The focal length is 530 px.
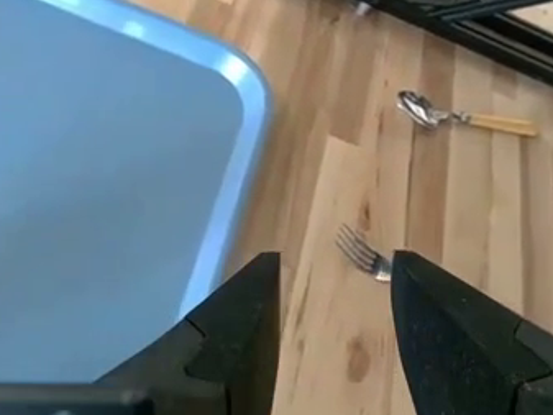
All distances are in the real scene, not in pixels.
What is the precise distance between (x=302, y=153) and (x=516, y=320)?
0.427 meters

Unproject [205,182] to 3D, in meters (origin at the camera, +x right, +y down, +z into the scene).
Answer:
(-0.059, -0.021, 0.451)

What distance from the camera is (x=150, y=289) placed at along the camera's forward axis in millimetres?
401

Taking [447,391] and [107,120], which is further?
[107,120]

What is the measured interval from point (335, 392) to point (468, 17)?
45.1cm

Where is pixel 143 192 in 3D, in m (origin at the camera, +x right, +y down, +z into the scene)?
(-0.106, -0.012, 0.431)

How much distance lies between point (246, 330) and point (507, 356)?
3.3cm

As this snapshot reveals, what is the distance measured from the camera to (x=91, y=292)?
1.271ft

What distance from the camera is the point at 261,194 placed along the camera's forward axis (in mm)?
464

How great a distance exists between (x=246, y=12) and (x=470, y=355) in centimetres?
53.3

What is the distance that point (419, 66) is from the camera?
0.596 metres

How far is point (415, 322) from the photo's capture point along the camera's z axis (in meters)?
0.090

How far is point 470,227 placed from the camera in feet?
1.700

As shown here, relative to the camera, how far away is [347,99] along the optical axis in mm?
541

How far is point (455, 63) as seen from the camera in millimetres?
618

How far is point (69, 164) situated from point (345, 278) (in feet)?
0.795

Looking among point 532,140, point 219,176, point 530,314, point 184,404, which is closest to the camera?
point 184,404

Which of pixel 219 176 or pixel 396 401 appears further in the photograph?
pixel 219 176

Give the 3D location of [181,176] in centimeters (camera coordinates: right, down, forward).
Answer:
(-7.9, -2.6, 44.7)

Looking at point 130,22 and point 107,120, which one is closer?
point 107,120

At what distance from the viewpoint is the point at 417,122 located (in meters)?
0.558

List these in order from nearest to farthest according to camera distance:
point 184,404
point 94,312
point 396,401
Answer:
1. point 184,404
2. point 94,312
3. point 396,401

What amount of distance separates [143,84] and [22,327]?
22.4 cm
